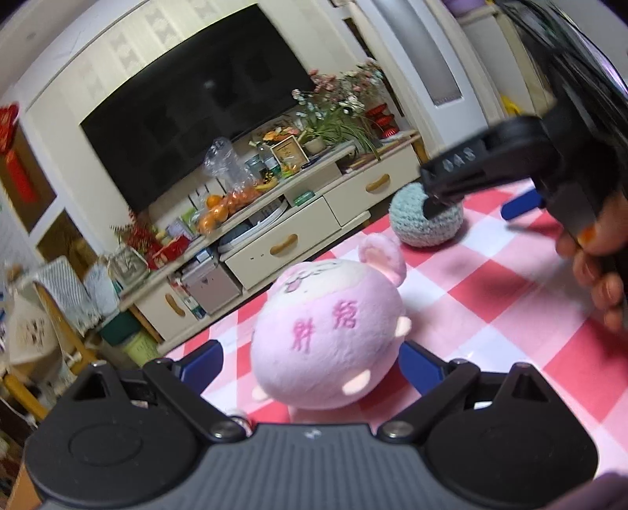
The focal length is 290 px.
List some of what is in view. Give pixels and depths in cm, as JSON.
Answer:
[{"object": "red-and-white checked tablecloth", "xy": [490, 297], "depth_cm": 18.5}, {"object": "pink plush toy", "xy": [327, 334], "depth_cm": 12.7}]

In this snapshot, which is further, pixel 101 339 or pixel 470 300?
pixel 101 339

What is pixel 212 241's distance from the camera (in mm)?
1137

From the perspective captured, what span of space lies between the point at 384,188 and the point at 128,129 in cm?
125.7

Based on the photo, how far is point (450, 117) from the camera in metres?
1.07

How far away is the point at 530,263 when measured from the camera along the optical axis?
18.3 cm

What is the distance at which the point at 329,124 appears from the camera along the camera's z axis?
121.9 centimetres

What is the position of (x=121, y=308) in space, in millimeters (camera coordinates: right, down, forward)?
(-891, 155, 1155)

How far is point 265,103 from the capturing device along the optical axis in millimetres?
1187

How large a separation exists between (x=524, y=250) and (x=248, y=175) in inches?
45.20

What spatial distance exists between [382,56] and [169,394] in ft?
4.69

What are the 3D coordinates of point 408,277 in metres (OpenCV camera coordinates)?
(0.087, 0.002, 0.257)

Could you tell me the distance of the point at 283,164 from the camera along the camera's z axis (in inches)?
47.25

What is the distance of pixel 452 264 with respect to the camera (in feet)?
0.78

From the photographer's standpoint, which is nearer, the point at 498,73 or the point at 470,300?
the point at 470,300

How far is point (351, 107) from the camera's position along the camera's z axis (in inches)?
45.62

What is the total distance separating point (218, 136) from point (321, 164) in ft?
1.69

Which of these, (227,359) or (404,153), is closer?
(227,359)
